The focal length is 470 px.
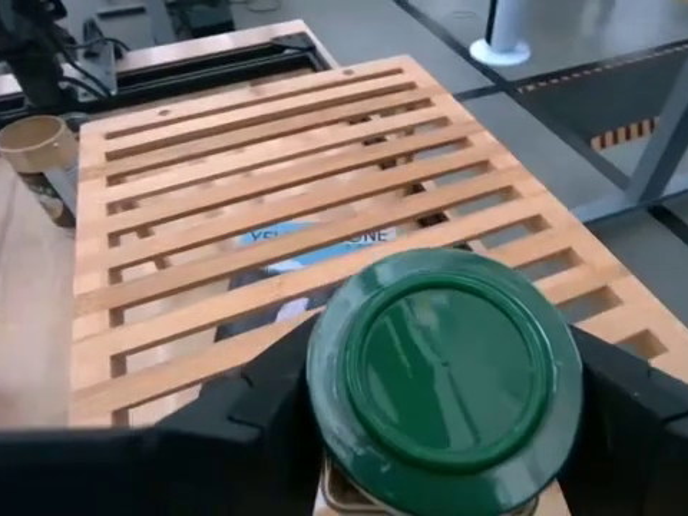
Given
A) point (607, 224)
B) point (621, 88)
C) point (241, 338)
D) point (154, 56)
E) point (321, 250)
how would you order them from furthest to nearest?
point (621, 88) > point (607, 224) > point (154, 56) > point (321, 250) > point (241, 338)

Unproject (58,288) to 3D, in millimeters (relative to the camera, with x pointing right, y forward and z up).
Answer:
(-272, 466, -29)

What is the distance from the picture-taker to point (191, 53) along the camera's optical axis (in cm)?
77.8

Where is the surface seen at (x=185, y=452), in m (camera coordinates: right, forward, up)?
(-0.014, 0.044, -0.018)

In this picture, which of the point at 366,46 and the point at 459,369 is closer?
the point at 459,369

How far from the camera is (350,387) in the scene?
71 millimetres

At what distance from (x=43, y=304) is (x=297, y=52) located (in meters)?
0.496

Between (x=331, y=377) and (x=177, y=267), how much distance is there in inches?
7.24

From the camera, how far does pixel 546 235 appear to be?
23.3 cm

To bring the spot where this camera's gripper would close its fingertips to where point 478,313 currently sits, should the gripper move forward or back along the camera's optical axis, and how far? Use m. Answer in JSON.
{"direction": "back", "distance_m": 0.033}

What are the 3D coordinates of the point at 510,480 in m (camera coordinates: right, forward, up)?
(0.023, 0.064, -0.031)

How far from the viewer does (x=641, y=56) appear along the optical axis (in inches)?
82.23

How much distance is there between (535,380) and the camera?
6.8cm

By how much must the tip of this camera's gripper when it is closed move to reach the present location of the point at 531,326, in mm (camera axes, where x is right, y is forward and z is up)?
(11, -34, 7)

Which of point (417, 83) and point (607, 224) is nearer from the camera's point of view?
point (417, 83)

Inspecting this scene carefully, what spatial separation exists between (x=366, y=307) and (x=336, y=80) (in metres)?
0.314

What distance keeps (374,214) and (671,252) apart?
1.435 metres

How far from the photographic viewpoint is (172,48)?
79.8cm

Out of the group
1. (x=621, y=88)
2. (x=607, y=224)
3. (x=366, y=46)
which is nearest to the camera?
(x=607, y=224)

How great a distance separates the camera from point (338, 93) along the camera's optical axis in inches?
13.30

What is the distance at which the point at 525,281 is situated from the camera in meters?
0.078

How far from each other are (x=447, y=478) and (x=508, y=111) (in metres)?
2.013

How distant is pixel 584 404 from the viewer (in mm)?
71

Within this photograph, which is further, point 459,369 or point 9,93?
point 9,93

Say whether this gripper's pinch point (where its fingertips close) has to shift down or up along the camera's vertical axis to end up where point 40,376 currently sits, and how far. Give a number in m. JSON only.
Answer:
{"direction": "down", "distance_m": 0.080}

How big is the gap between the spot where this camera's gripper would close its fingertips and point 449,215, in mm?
190

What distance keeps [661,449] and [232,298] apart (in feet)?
0.627
